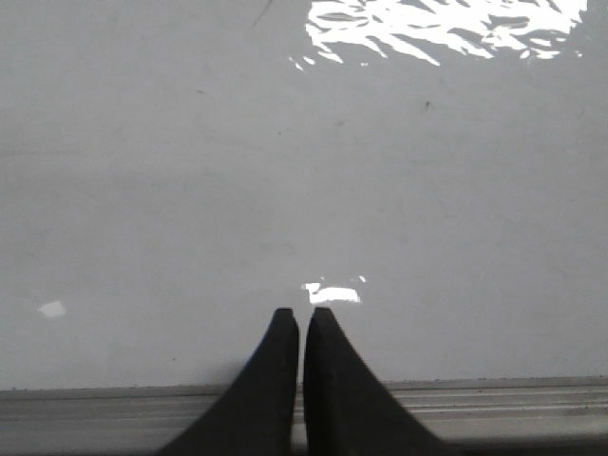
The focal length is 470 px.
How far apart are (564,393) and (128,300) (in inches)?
5.43

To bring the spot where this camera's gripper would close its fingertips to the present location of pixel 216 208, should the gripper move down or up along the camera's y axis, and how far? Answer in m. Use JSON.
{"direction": "up", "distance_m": 0.033}

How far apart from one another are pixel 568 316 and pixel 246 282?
0.10m

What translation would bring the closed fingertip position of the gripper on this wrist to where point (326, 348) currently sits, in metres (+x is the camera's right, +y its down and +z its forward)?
(0.005, -0.006, -0.025)

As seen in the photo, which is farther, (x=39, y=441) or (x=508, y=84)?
(x=508, y=84)

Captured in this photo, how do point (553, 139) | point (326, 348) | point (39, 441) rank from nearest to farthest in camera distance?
1. point (326, 348)
2. point (39, 441)
3. point (553, 139)

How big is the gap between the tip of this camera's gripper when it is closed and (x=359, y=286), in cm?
3.8

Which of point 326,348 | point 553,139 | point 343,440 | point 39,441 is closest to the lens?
point 343,440

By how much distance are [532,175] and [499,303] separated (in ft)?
0.14

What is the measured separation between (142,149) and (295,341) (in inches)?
3.41

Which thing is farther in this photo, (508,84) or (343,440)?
(508,84)

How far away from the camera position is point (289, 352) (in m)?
0.09

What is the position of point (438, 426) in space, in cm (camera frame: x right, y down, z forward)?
(4.1, 6.6, 14.4)

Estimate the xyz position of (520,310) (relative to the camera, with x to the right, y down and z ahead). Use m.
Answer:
(0.068, 0.032, 0.150)

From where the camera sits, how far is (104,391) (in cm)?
13.9

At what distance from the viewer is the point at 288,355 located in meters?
0.09

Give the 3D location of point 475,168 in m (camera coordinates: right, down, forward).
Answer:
(0.056, -0.013, 0.155)

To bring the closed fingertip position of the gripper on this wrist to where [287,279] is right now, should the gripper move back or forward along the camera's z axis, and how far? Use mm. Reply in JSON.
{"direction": "forward", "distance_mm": 31}

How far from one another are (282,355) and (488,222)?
0.09 meters

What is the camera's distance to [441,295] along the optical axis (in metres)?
0.15

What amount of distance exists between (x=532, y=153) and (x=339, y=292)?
0.08 m

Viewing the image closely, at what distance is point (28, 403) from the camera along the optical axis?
13.8 cm

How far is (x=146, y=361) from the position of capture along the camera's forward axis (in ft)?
0.46

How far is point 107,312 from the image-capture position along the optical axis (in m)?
0.14

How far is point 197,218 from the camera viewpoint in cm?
14.9

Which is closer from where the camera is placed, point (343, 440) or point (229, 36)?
point (343, 440)

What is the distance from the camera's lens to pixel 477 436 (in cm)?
14.3
